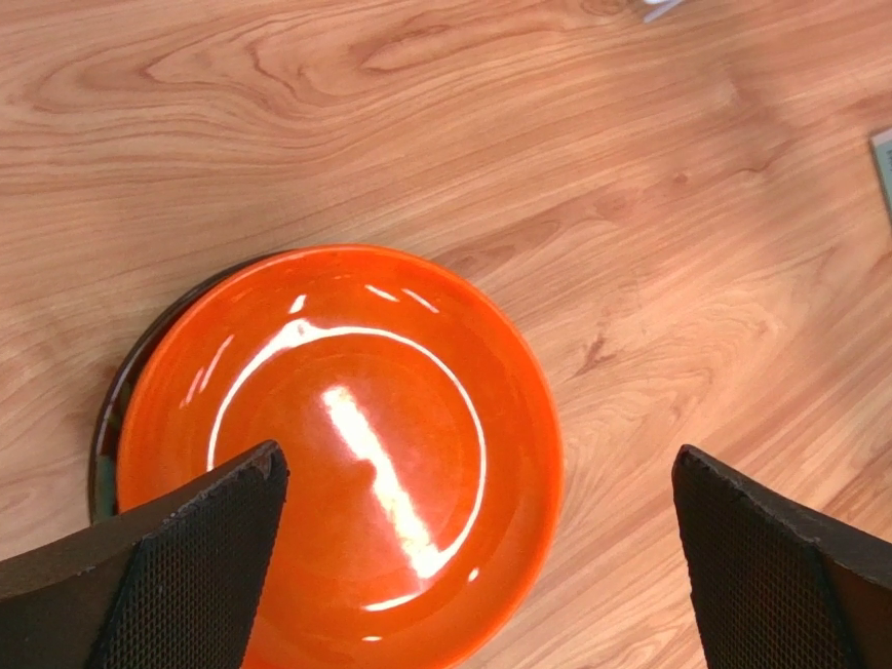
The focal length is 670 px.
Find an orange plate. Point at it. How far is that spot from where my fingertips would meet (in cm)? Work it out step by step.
Where the fingertips would meet: pixel (477, 460), depth ≈ 14.9 cm
Orange plate: pixel (345, 355), depth ≈ 24.3 cm
Forward = object depth - fingertip depth = 24.3 - 14.9 = 9.4 cm
Right of the fingertips ≈ -4.9 cm
Down from the fingertips ≈ -2.6 cm
Distance = √(forward² + right² + down²) = √(9.4² + (-4.9)² + (-2.6)²) = 10.9 cm
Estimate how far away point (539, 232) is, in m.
0.30
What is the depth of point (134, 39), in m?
0.24
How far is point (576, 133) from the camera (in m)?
0.32
